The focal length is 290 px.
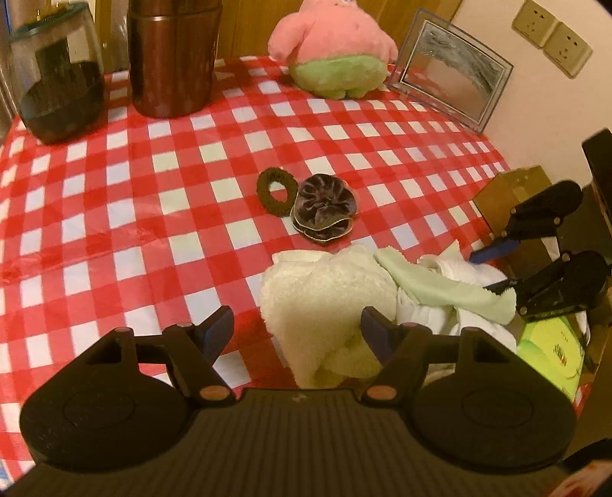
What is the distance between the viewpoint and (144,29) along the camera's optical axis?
19.8cm

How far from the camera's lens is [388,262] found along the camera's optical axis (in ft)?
0.763

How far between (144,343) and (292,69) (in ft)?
1.264

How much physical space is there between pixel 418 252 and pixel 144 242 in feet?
0.892

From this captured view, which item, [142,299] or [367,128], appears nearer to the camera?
[142,299]

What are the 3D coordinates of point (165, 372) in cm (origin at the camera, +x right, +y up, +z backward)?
(-9.7, -9.5, -17.7)

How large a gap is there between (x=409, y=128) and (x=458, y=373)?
42.1 cm

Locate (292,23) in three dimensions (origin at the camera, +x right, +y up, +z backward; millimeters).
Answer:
(-7, 281, -287)

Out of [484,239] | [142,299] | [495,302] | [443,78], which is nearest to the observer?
[495,302]

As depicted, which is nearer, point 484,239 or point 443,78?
point 484,239

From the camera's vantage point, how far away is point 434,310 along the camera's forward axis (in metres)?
0.195

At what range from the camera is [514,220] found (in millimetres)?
222

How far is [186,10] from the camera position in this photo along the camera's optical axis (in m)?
0.197

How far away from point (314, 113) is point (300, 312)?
287 millimetres

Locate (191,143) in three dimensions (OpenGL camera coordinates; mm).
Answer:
(-119, 111, -292)

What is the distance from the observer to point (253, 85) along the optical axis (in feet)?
1.198

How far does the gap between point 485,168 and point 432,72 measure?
0.648ft

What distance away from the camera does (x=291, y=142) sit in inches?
12.65

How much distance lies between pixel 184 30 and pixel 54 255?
0.255 m

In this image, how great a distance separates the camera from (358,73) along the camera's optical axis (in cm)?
33.7

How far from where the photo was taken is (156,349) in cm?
8.2

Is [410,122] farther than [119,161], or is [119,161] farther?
[410,122]

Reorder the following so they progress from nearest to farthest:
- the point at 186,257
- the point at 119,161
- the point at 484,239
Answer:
the point at 186,257 → the point at 119,161 → the point at 484,239
